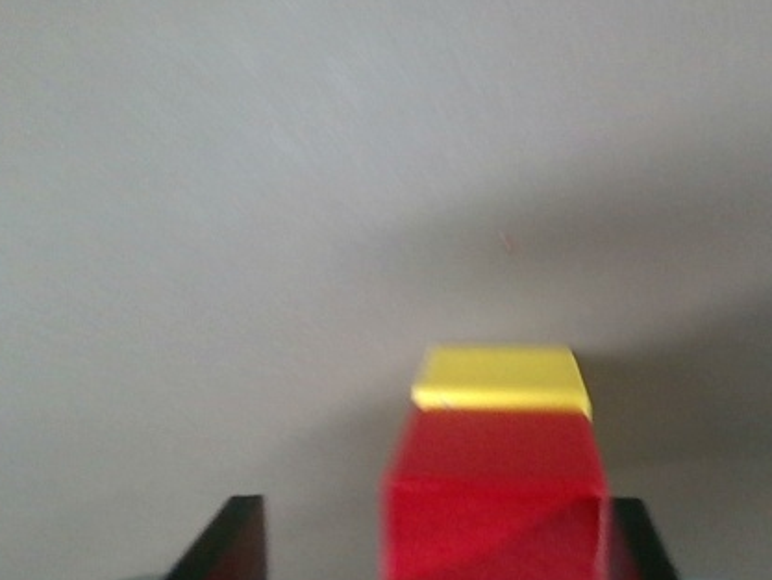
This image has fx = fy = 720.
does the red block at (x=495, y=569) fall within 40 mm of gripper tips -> yes
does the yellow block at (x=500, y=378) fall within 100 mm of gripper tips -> yes
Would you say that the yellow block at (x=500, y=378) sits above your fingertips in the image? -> yes
